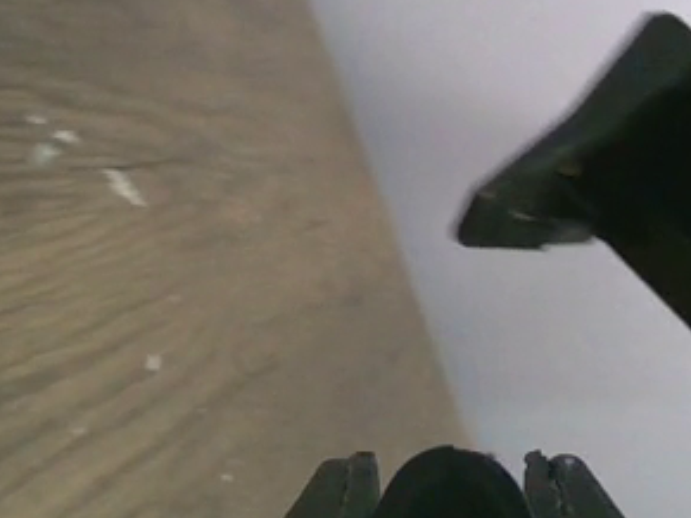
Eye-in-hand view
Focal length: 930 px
**What's the length of the vector from the surface at (224, 255) to the surface at (207, 483)?**
0.119 m

**If I'm looking through this camera, how far away is the surface at (290, 336)?**
0.492 m

**The surface at (435, 139) from the surface at (41, 348), distance?**
0.548 m

**Camera distance of the surface at (623, 172)?**
0.233 m

**Quick one: the surface at (41, 348) or the surface at (117, 272), which is farther out from the camera?**
The surface at (117, 272)

